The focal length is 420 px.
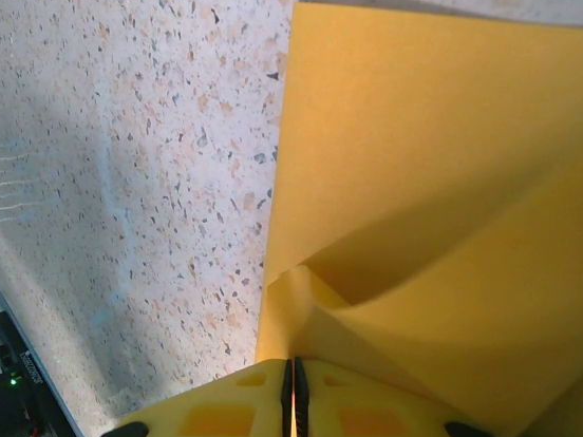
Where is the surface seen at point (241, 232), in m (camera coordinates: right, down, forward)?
(-0.012, 0.003, 0.099)

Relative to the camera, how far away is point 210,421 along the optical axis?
0.219ft

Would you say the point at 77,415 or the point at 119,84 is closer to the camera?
the point at 119,84

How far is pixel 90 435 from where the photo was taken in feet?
0.899

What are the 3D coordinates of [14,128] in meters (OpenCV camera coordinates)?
(-0.154, -0.050, 0.228)

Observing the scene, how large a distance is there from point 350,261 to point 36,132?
19.1cm

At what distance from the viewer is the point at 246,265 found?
10.1cm

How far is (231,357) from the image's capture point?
0.116 metres

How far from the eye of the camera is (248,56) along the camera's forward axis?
0.276 feet

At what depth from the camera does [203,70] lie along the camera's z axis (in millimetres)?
96

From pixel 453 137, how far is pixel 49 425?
385 millimetres

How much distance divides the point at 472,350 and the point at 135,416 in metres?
0.053

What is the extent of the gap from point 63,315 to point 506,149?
0.264 m

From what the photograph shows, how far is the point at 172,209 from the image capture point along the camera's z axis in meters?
0.121

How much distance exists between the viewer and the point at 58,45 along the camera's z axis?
154 millimetres

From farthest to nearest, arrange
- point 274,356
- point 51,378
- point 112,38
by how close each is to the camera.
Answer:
point 51,378
point 112,38
point 274,356

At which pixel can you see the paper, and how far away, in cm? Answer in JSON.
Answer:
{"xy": [456, 179], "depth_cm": 5.8}

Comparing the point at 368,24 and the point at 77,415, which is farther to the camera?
the point at 77,415
